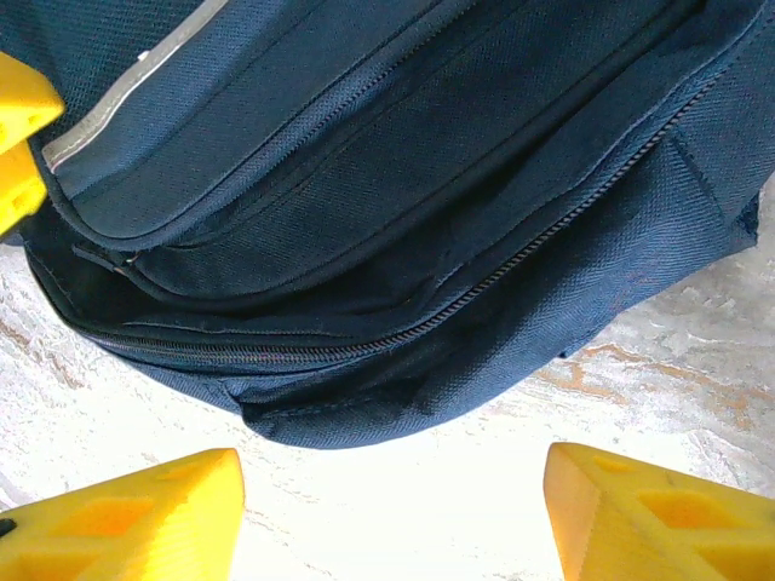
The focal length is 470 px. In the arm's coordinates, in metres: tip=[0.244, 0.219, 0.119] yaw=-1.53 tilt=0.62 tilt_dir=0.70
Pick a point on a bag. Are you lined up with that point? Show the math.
Bag: pixel (337, 217)
Going straight down, the gripper lands at: (465, 411)
Offset right in the picture ≈ -0.037 m
Offset up in the picture ≈ 0.062 m
Picture right, in the arm's axes = (cos(yaw), sin(yaw)) = (cos(-1.53), sin(-1.53)) = (0.041, -0.999)
Picture up, in the arm's axes = (-sin(yaw), cos(yaw)) = (0.999, 0.041)
Move = offset right × picture right + offset up × picture up = -0.037 × (0.041, -0.999) + 0.062 × (0.999, 0.041) = (0.060, 0.040) m
Goal = tip + move = (0.244, 0.219) + (0.060, 0.040) = (0.304, 0.259) m
Length of the move = √(0.060² + 0.040²) = 0.072 m
Lined up (within 0.02 m)? 0.072 ≥ 0.02, so no
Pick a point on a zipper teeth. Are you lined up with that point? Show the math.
Zipper teeth: pixel (244, 354)
Going straight down, the gripper lands at: (465, 411)
Offset right in the picture ≈ -0.064 m
Offset up in the picture ≈ 0.019 m
Picture right, in the arm's axes = (cos(yaw), sin(yaw)) = (cos(-1.53), sin(-1.53)) = (0.041, -0.999)
Picture up, in the arm's axes = (-sin(yaw), cos(yaw)) = (0.999, 0.041)
Move = offset right × picture right + offset up × picture up = -0.064 × (0.041, -0.999) + 0.019 × (0.999, 0.041) = (0.016, 0.065) m
Goal = tip + move = (0.244, 0.219) + (0.016, 0.065) = (0.260, 0.284) m
Length of the move = √(0.016² + 0.065²) = 0.067 m
Lined up (within 0.02 m)? 0.067 ≥ 0.02, so no
